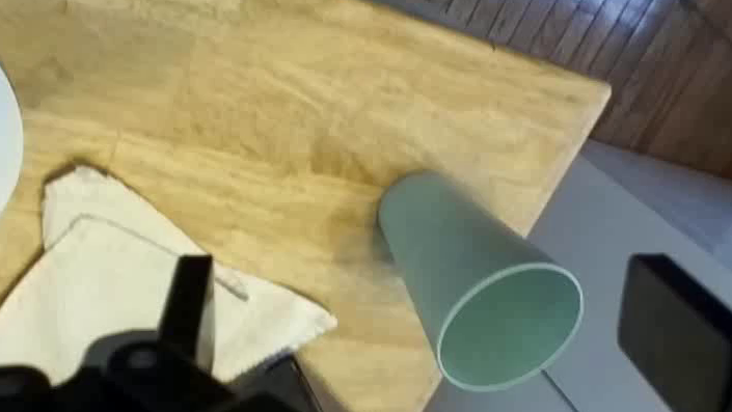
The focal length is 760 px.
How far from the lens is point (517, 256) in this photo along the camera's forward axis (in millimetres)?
421

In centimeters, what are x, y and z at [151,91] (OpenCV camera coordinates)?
(-12.1, -6.4, 41.7)

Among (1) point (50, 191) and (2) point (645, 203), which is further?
(2) point (645, 203)

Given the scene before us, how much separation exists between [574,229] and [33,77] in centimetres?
148.4

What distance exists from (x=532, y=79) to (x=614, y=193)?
4.010 ft

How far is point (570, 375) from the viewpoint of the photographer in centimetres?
155.1

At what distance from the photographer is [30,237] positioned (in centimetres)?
43.5

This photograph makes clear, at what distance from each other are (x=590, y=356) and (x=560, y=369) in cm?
7.2

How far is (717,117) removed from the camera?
2177 millimetres

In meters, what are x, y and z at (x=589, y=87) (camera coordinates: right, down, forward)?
(0.151, -0.081, 0.540)

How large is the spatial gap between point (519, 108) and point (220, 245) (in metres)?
0.221

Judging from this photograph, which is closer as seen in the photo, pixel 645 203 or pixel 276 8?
pixel 276 8

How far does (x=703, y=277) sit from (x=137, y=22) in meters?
1.314

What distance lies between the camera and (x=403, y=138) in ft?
1.647

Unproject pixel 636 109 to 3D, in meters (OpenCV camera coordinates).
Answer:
(0.690, -0.251, 2.049)

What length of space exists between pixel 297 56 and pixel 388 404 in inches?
12.75

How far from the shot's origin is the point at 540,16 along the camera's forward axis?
1782 millimetres

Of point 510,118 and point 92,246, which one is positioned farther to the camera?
point 510,118

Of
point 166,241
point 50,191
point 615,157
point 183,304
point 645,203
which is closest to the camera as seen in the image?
point 183,304

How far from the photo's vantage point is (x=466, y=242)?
0.439 metres

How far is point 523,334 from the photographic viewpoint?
47.4 cm

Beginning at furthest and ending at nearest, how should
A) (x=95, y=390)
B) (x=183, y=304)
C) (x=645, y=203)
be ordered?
(x=645, y=203) → (x=183, y=304) → (x=95, y=390)

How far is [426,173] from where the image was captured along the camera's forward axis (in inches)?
20.53
